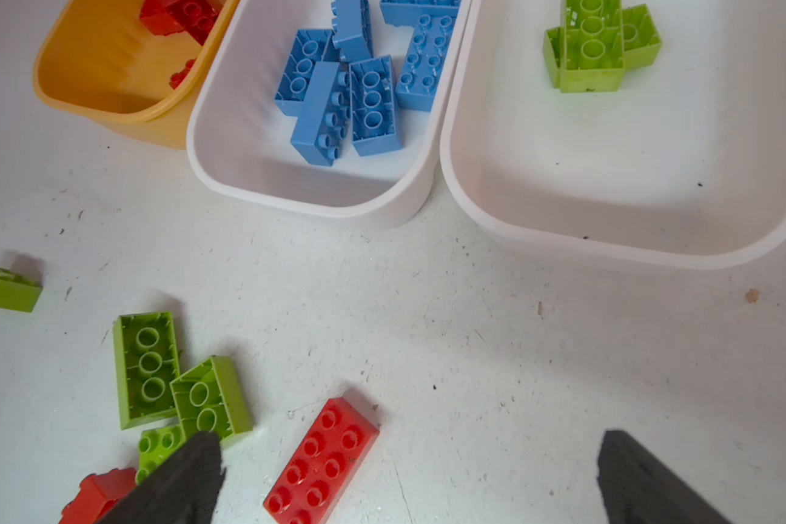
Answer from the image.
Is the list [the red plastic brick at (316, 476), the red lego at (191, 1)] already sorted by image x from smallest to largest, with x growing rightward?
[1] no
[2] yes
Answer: 1
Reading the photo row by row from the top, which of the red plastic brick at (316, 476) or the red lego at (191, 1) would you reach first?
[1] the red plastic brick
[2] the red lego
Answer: 2
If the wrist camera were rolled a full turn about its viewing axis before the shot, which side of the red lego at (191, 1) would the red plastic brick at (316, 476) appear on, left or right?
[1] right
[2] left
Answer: 1
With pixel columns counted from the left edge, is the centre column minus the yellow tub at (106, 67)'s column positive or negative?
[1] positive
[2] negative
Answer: 1
